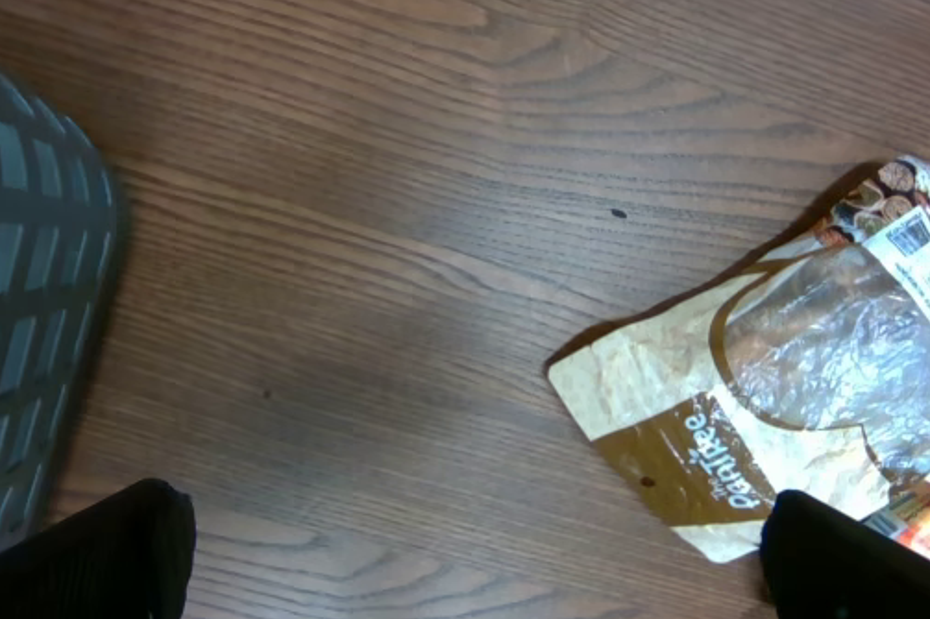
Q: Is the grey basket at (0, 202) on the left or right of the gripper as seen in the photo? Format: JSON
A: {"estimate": "left"}
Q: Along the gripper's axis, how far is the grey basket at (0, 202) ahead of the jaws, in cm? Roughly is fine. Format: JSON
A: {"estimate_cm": 11}
